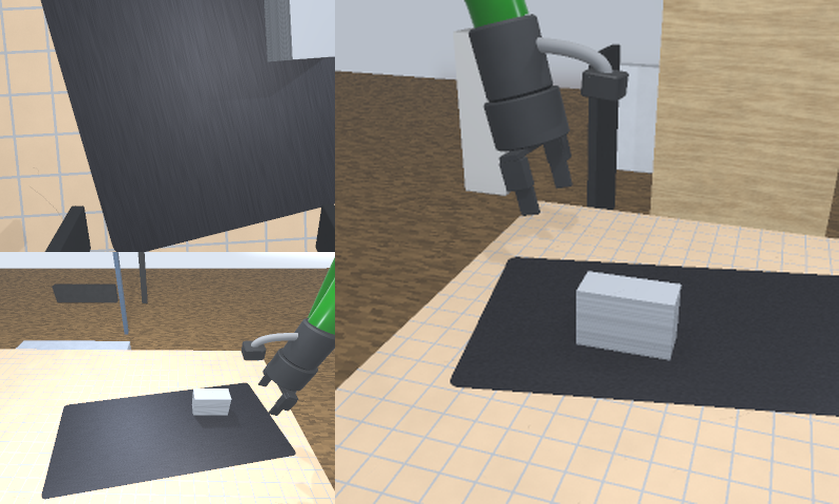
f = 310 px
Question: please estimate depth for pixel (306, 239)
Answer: Roughly 23.4 cm

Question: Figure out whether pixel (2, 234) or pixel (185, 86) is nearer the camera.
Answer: Pixel (185, 86)

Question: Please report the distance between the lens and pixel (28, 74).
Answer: Roughly 23.3 cm

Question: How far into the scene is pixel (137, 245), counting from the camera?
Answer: Roughly 24.7 cm

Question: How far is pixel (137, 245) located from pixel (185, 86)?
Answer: Roughly 12.3 cm

